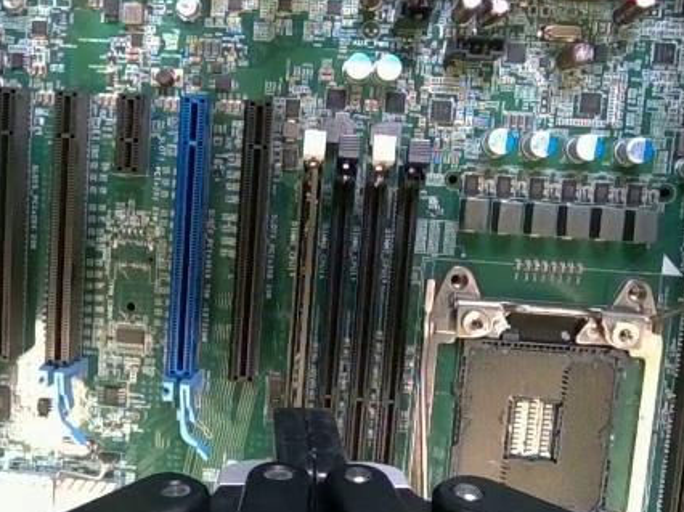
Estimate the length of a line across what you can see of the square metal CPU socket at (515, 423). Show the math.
Physical size: about 4.9 cm
Endpoints: (458, 419), (610, 432)
Size in the image = sqrt((610 - 458)^2 + (432 - 419)^2) = 153 px
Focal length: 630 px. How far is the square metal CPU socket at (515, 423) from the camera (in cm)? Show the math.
Depth = focal length * physical size / size in the image = 630 * 4.9 / 153 = 20.2 cm
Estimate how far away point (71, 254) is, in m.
0.20
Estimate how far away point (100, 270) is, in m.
0.21
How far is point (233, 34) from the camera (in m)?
0.20
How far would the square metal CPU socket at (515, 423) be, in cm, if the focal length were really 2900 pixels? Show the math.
Depth = focal length * physical size / size in the image = 2900 * 4.9 / 153 = 92.9 cm
